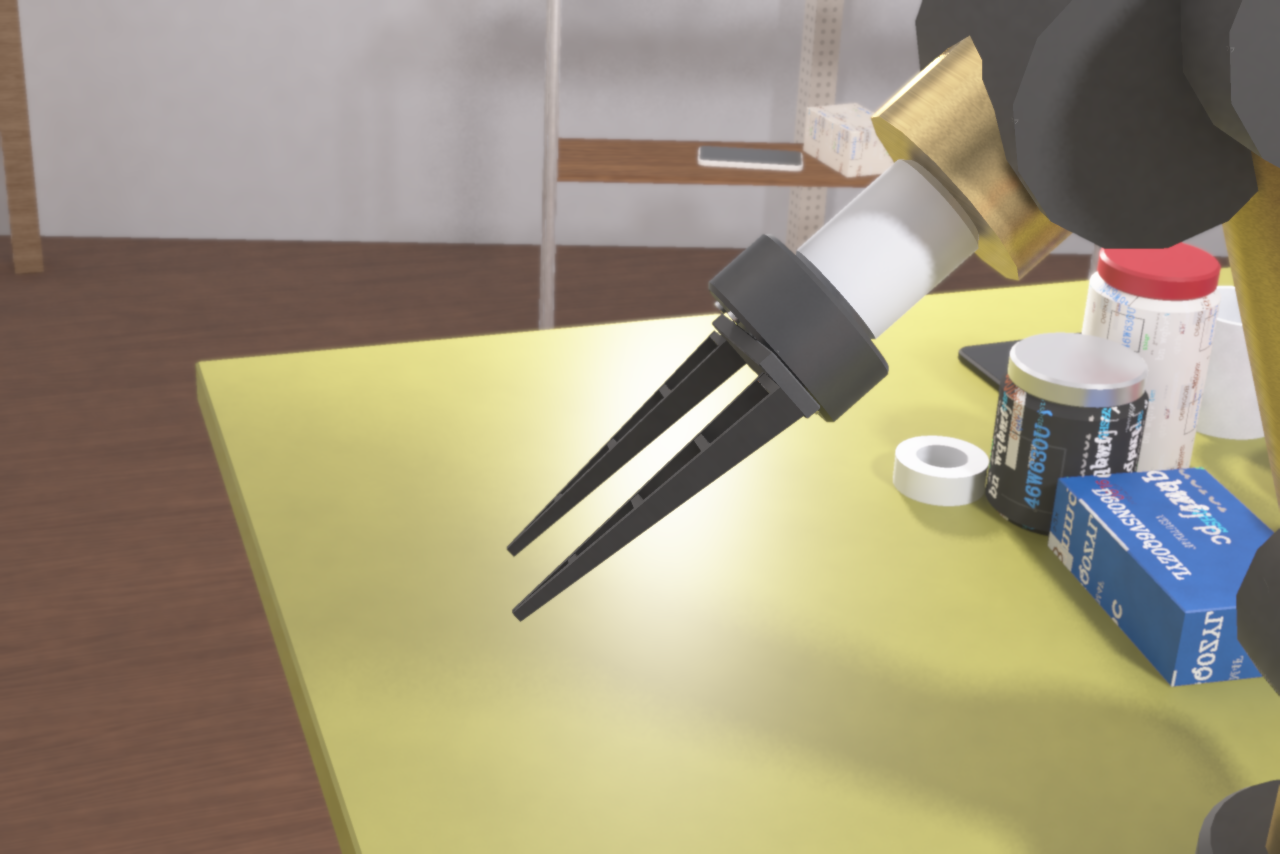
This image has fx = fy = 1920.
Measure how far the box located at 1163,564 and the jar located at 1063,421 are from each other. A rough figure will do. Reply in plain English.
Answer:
approx 11 cm
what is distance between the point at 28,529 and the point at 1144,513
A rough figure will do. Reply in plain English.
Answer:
That's roughly 224 cm.
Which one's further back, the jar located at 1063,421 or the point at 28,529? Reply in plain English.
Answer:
the point at 28,529
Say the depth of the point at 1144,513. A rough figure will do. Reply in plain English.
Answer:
It's 105 cm away.
